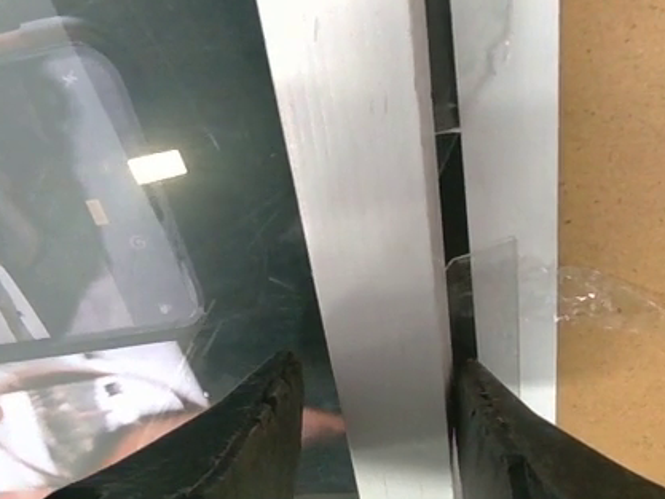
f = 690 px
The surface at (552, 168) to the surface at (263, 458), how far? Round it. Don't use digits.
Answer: seven centimetres
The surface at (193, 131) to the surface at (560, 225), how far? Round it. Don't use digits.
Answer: seven centimetres
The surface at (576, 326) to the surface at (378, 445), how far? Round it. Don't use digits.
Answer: five centimetres
